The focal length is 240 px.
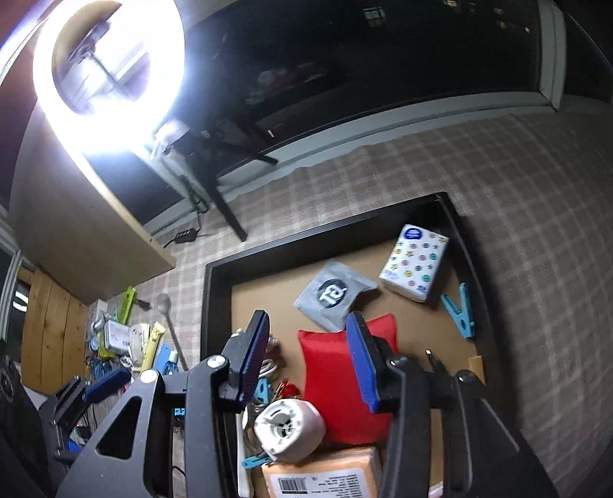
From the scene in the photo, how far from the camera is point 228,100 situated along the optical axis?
306mm

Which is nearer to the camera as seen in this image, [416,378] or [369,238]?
[416,378]

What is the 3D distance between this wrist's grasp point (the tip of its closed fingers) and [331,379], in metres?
0.092

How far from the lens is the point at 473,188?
0.840ft

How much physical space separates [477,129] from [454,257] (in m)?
0.280

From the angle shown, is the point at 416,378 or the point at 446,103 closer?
the point at 416,378

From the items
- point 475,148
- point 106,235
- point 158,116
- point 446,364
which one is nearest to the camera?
point 446,364

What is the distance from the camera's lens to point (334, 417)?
171 mm

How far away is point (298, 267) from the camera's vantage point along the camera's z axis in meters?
0.300

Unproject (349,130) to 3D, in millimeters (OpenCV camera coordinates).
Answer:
(74, -219, 371)

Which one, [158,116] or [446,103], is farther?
[446,103]

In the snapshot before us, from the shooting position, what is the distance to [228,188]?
0.434 metres

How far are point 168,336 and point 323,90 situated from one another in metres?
0.498

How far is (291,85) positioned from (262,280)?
31.1cm

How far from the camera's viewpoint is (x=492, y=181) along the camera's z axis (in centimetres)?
24.7

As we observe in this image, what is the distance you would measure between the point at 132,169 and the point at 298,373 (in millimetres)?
515

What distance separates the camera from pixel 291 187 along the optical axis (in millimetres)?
380

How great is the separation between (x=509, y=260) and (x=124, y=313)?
2.292ft

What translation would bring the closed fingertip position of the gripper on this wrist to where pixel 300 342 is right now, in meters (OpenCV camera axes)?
(-0.008, 0.049, 0.090)

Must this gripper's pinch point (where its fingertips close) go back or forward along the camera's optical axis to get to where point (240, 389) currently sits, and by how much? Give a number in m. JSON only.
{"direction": "back", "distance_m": 0.063}

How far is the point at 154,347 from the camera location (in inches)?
13.17

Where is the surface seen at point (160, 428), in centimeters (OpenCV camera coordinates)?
(-4.5, 5.3, 4.6)

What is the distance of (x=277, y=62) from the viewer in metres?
0.271

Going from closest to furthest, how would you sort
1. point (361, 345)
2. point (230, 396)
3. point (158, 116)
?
point (230, 396) → point (361, 345) → point (158, 116)

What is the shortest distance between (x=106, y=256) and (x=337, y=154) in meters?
0.519

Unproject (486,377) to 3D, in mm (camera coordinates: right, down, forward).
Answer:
(167, 114, 151)

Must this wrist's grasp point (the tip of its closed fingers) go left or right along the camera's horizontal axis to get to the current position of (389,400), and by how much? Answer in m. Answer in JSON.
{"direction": "right", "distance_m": 0.025}
